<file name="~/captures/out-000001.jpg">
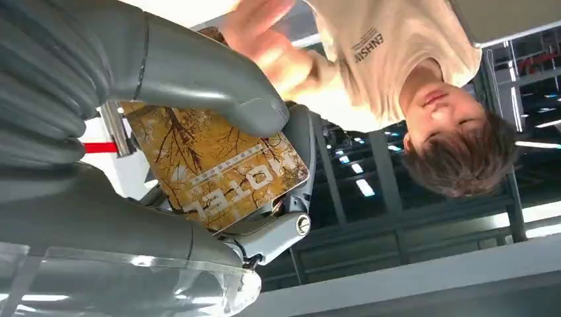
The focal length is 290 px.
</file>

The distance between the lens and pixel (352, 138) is three hundred sixty-one centimetres.
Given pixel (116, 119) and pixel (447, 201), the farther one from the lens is pixel (447, 201).
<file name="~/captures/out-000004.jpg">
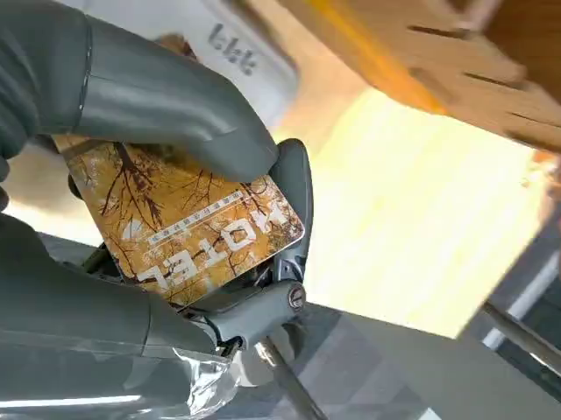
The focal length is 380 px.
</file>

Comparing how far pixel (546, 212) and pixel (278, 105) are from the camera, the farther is pixel (546, 212).
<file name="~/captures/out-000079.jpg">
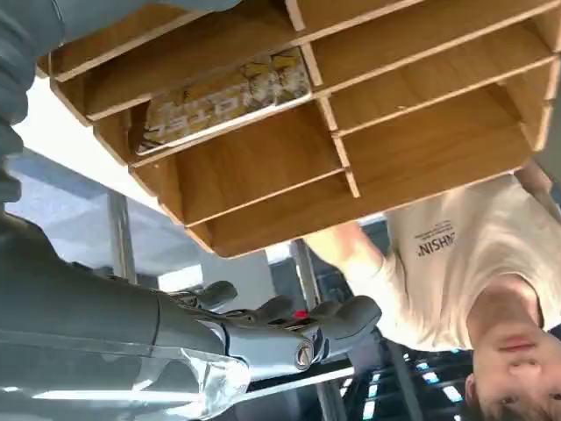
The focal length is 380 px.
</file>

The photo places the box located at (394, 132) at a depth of twenty-two centimetres.
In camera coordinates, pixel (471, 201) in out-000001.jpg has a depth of three hundred twenty-eight centimetres.
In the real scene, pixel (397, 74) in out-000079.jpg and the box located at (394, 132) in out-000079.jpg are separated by five centimetres, point to point.
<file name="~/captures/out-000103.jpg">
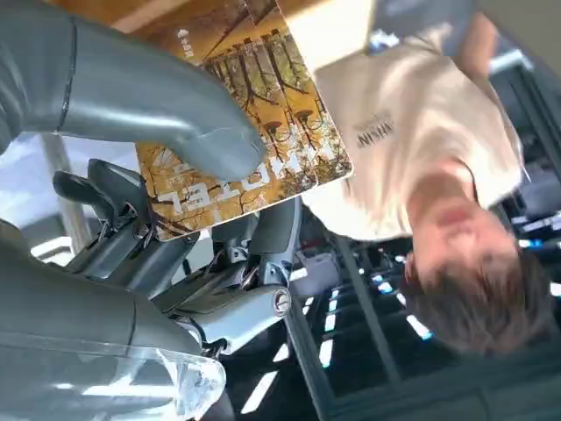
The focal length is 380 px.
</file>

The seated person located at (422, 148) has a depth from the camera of seventy-four centimetres.
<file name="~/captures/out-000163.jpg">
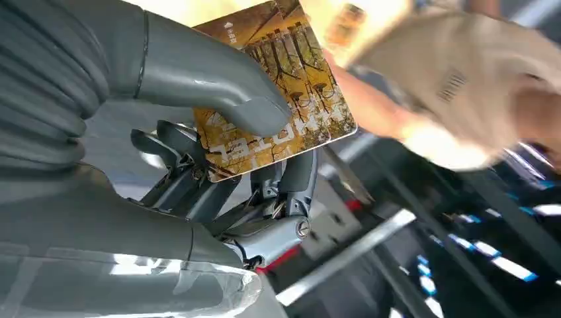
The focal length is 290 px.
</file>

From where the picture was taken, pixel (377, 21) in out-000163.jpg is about fifty-four centimetres away.
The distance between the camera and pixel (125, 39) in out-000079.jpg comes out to fourteen centimetres.
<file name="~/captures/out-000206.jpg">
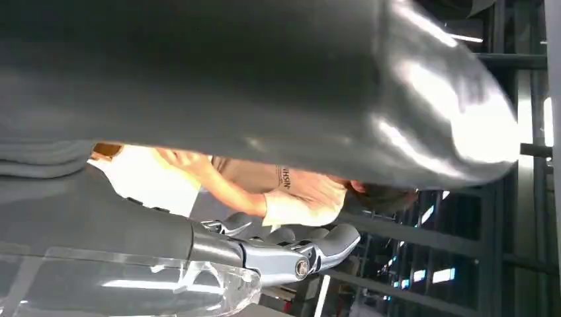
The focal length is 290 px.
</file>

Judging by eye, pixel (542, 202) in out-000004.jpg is forty-seven centimetres from the camera.
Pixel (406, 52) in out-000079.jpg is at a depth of sixteen centimetres.
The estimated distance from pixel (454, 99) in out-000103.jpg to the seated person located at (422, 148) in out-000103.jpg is twelve centimetres.
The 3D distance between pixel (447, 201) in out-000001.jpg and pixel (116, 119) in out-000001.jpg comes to three hundred forty-five centimetres.
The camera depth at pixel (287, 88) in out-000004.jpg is twenty-four centimetres.
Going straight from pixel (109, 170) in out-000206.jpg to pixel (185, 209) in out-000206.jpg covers twenty-one centimetres.
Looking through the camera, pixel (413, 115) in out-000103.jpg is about seventy-five centimetres away.
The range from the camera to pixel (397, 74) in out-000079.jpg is eighteen centimetres.
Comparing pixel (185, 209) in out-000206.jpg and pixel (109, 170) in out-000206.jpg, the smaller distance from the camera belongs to pixel (109, 170) in out-000206.jpg.
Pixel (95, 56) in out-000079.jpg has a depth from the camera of fourteen centimetres.
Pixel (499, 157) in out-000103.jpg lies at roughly seventy-seven centimetres from the camera.
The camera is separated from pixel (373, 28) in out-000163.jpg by fifty-five centimetres.
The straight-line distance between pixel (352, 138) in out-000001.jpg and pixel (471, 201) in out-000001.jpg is one hundred fifty-five centimetres.
